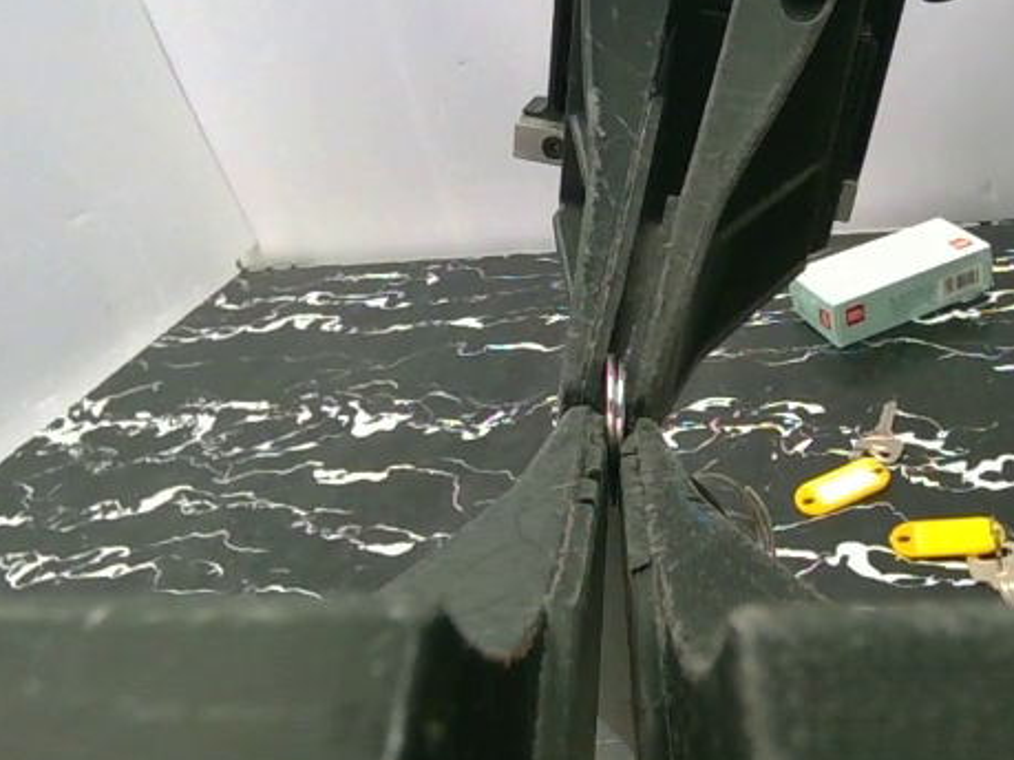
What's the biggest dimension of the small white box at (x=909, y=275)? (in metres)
0.122 m
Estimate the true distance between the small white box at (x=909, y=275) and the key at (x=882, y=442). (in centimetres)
13.0 cm
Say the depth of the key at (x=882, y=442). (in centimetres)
49.4 cm
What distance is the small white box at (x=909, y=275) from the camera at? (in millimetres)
579 mm
